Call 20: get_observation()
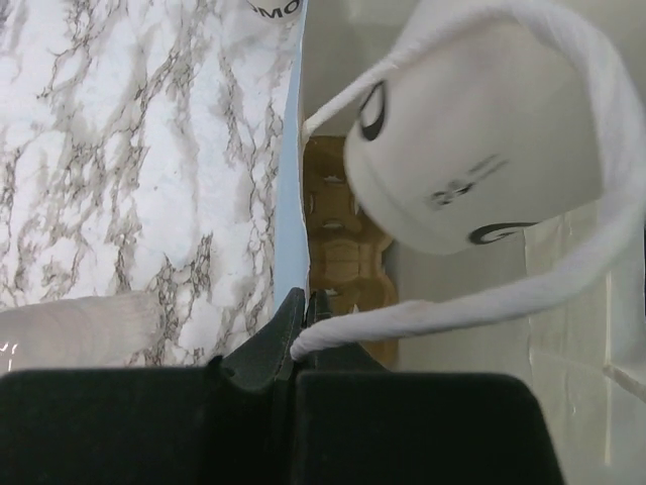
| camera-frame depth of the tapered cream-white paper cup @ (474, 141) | 9.2 centimeters |
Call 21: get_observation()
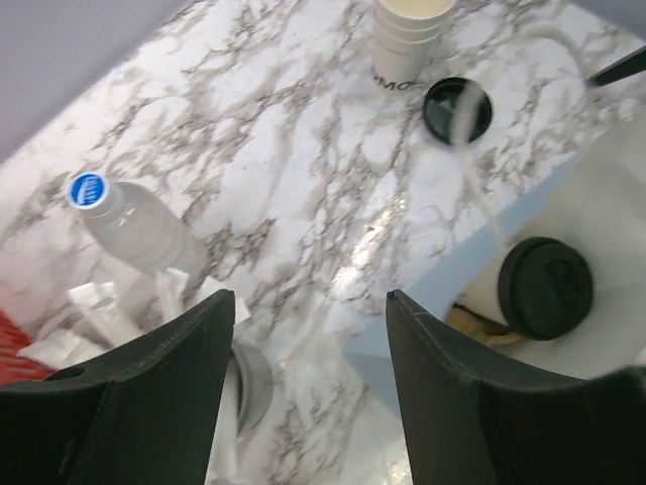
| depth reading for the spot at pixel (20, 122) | 50.5 centimeters |
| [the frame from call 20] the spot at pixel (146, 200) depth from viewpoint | 43.3 centimeters |
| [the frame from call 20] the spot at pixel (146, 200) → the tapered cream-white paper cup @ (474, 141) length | 41.3 centimeters |
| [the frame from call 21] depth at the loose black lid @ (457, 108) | 53.3 centimeters |
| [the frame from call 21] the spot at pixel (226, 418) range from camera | 27.2 centimeters |
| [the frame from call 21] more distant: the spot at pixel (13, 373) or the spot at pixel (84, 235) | the spot at pixel (84, 235) |
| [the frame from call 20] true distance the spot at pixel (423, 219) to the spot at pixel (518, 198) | 2.6 centimeters |
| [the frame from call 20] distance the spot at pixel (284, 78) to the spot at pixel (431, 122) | 36.4 centimeters |
